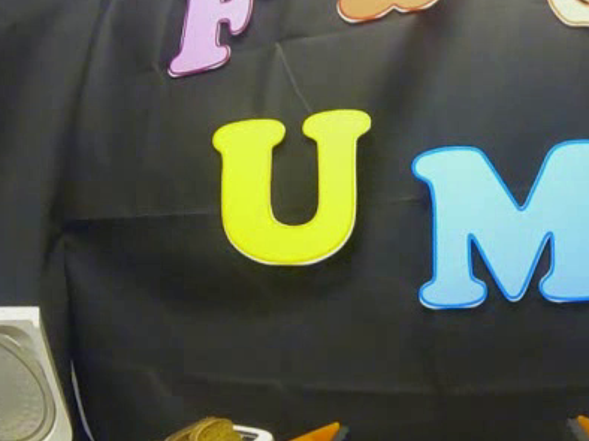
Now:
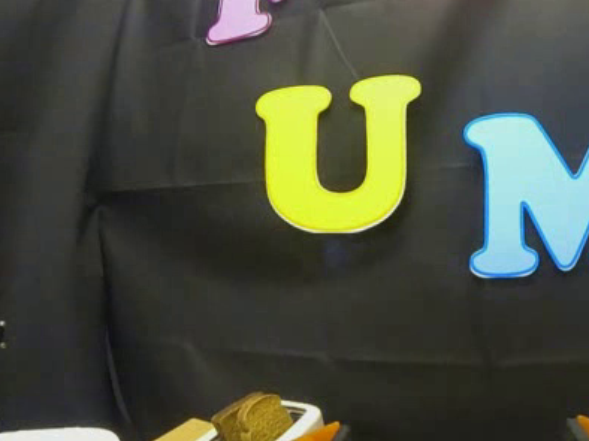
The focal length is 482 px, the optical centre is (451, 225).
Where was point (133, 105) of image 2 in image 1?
[99, 134]
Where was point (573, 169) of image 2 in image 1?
[519, 201]
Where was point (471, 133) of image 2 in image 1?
[420, 167]
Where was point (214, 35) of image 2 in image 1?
[176, 66]
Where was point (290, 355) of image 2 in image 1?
[247, 382]
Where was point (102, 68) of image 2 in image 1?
[70, 95]
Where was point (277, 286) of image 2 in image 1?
[233, 315]
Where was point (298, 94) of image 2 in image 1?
[253, 128]
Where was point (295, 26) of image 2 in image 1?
[253, 58]
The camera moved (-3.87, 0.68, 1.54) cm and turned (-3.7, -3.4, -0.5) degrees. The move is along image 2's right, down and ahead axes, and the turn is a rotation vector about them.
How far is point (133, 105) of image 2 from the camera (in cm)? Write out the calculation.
In image 1: (99, 134)
Lens distortion: too large to triangulate
Depth ≈ 93.5 cm
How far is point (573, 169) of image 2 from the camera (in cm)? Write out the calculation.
In image 1: (519, 201)
Lens distortion: too large to triangulate
Depth ≈ 75.8 cm
